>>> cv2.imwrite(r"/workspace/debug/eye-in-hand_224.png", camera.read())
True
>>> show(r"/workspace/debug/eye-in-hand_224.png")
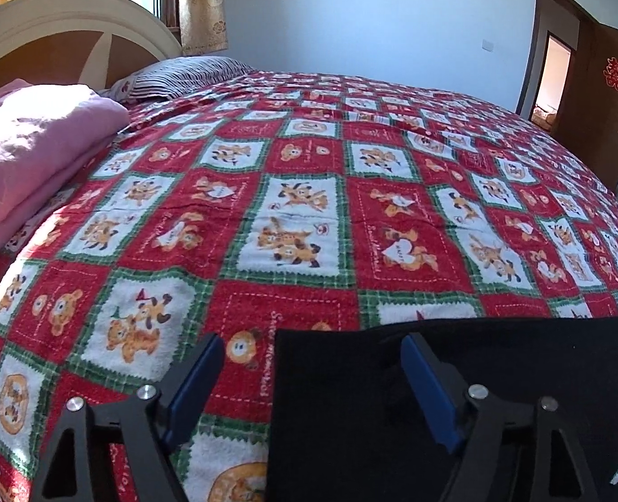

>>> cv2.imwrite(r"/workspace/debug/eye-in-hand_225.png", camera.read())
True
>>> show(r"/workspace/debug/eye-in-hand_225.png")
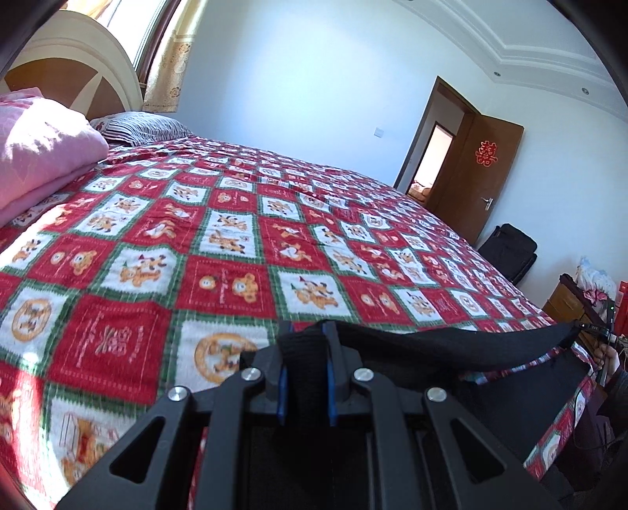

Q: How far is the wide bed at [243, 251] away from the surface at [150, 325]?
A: 0.167 metres
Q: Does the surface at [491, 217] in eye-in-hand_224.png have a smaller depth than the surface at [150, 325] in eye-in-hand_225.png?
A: no
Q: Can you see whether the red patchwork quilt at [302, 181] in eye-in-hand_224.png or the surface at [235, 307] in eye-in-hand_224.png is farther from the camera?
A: the red patchwork quilt at [302, 181] in eye-in-hand_224.png
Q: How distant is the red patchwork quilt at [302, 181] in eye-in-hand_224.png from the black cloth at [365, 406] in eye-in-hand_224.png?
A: 0.228 metres
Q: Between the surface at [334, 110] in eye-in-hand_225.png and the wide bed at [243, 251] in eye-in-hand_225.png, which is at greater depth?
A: the surface at [334, 110] in eye-in-hand_225.png
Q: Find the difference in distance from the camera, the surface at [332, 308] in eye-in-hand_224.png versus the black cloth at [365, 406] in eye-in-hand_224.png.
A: 0.057 metres
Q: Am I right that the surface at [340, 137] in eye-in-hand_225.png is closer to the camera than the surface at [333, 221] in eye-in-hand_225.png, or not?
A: no
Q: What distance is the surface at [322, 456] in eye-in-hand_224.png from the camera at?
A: 0.093 metres
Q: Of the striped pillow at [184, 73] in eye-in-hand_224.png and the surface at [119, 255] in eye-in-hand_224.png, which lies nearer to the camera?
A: the surface at [119, 255] in eye-in-hand_224.png
